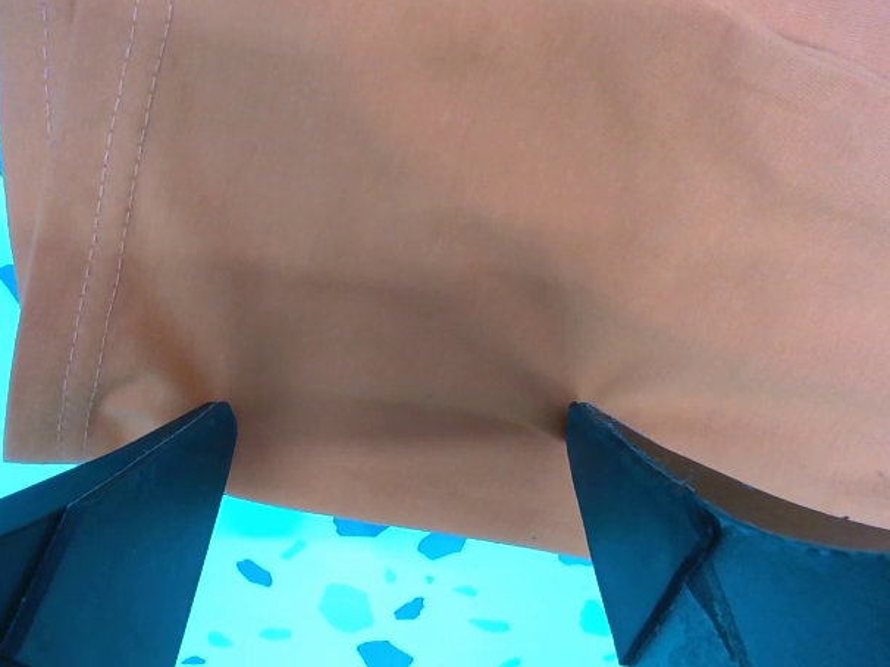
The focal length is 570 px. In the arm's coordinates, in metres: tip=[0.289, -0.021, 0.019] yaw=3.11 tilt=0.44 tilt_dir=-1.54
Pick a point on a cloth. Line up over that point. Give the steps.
Cloth: at (401, 207)
Going straight down, the gripper lands at: (398, 406)
Gap right in the image ≈ 0.001 m
Gap up in the image ≈ 0.052 m
Image right, in the arm's axes = (cos(yaw), sin(yaw)) = (cos(3.11), sin(3.11)) = (-1.000, 0.032)
Image up, in the arm's axes = (-sin(yaw), cos(yaw)) = (-0.032, -1.000)
Move = gap right × image right + gap up × image up = 0.001 × (-1.000, 0.032) + 0.052 × (-0.032, -1.000) = (-0.003, -0.052) m
Goal = tip + move = (0.289, -0.021) + (-0.003, -0.052) = (0.286, -0.073) m
Distance to move = √((-0.003)² + (-0.052)²) = 0.052 m
Lined up before moving (within 0.02 m)? 0.052 ≥ 0.02, so no
